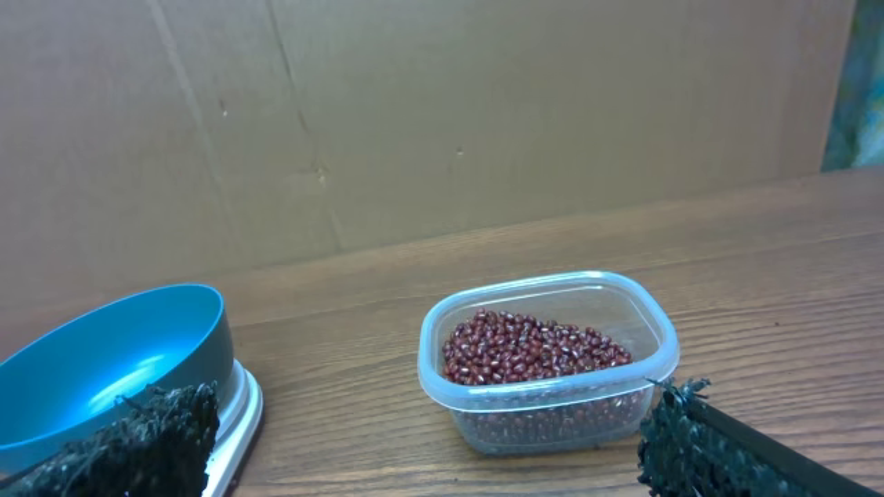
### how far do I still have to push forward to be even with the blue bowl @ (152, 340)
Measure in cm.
25

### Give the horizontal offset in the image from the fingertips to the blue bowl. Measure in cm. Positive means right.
-25

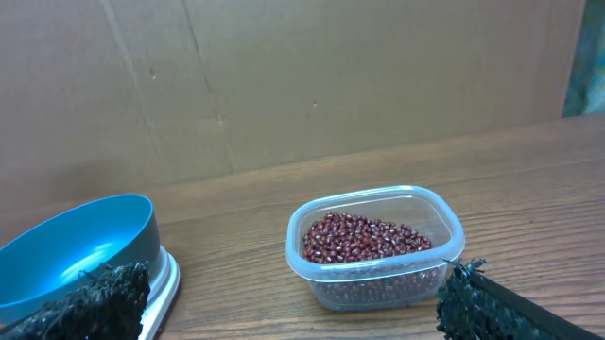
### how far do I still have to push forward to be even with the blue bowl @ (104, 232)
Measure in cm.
25

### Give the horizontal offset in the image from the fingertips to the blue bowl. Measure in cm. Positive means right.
-25

